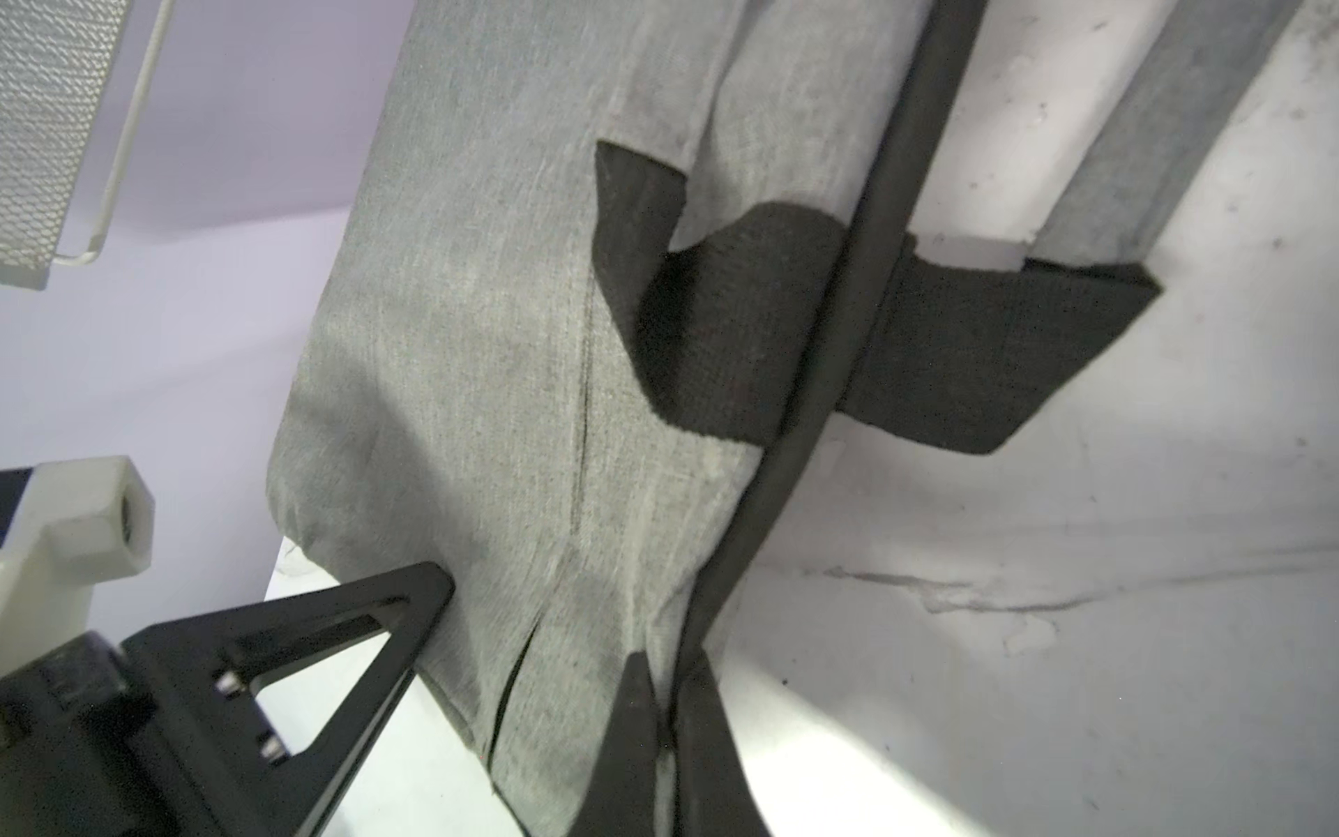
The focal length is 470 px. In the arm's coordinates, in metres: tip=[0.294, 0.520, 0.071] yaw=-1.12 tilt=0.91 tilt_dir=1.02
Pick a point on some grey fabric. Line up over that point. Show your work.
Grey fabric: at (1201, 65)
Where the gripper would land: (664, 680)
Gap right in the image: about 0.105 m
Gap up in the image: about 0.109 m
Image right, in the arm's axes = (cos(yaw), sin(yaw)) = (cos(-1.12), sin(-1.12)) = (0.436, -0.900)
Image up, in the arm's axes = (-sin(yaw), cos(yaw)) = (0.900, 0.436)
Move = gap right * image right + gap up * image up = 0.105 * (0.436, -0.900) + 0.109 * (0.900, 0.436) = (0.144, -0.047) m
Target = tip + move = (0.294, 0.520) + (0.144, -0.047) = (0.438, 0.473) m
Distance to move = sqrt(0.144^2 + (-0.047)^2) = 0.151 m
Lined up before the move (within 0.02 m)? 0.151 >= 0.02, so no
